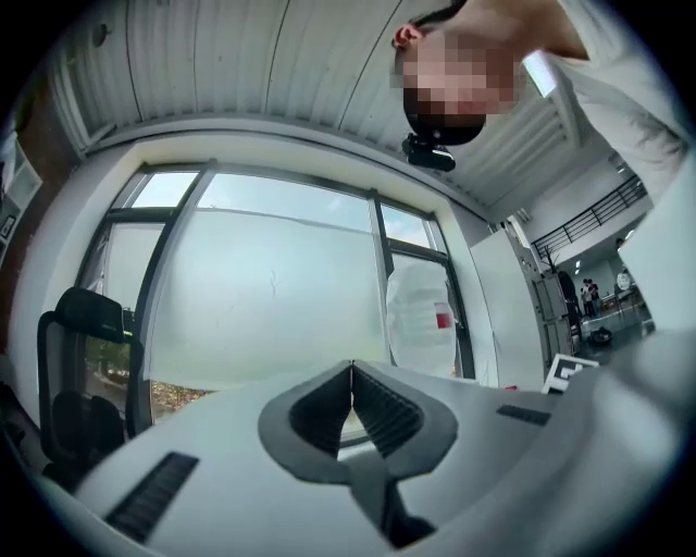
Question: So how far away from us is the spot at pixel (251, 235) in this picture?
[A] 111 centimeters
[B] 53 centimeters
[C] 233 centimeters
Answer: [A] 111 centimeters

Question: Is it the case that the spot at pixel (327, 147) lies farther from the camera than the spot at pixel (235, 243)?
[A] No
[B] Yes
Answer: [B] Yes

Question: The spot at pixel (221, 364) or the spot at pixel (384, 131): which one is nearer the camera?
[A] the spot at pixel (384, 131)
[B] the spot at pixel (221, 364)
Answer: [B] the spot at pixel (221, 364)

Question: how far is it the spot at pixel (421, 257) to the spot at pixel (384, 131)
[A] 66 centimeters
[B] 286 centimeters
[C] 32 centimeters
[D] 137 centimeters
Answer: [D] 137 centimeters

